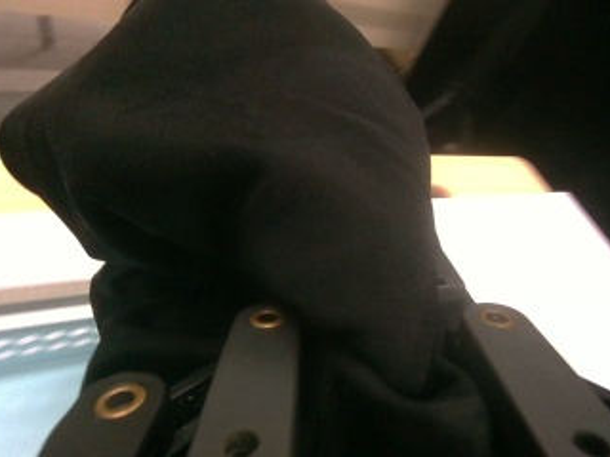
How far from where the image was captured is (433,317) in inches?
2.87

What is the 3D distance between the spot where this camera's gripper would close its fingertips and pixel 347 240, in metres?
0.042

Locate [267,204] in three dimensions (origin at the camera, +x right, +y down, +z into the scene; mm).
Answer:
(-6, -4, 73)

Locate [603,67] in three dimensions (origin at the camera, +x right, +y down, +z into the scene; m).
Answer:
(0.837, -0.452, 1.124)

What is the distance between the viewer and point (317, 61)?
0.083 m

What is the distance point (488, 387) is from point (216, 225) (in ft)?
0.178

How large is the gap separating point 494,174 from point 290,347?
2.260 ft

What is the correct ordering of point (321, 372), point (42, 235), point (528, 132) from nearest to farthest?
1. point (321, 372)
2. point (42, 235)
3. point (528, 132)

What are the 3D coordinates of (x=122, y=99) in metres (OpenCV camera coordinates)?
(-0.035, -0.025, 0.082)

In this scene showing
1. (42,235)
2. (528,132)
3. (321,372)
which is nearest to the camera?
(321,372)

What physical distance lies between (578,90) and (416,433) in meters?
1.462

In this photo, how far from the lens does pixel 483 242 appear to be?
0.527 metres

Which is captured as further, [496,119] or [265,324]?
[496,119]

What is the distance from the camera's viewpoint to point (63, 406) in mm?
289

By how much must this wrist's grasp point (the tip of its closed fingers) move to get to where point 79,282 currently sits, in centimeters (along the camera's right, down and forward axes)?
(-15.2, 2.6, 14.4)

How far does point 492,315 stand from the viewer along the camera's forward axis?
75 millimetres

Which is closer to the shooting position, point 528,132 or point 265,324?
point 265,324

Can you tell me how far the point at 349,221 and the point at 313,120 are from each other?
0.068 feet

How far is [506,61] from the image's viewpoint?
1.413 meters

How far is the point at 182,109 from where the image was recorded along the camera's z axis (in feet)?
0.258

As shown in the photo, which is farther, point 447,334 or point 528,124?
point 528,124

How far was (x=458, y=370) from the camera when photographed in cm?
6.9

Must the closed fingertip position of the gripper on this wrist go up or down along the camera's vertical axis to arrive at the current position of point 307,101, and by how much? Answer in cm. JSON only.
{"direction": "up", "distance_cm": 3.2}

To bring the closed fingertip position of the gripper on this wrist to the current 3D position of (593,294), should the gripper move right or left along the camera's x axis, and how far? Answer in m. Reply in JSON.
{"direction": "right", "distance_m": 0.368}

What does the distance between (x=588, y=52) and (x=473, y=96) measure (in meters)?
0.416

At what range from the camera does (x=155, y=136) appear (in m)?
0.076
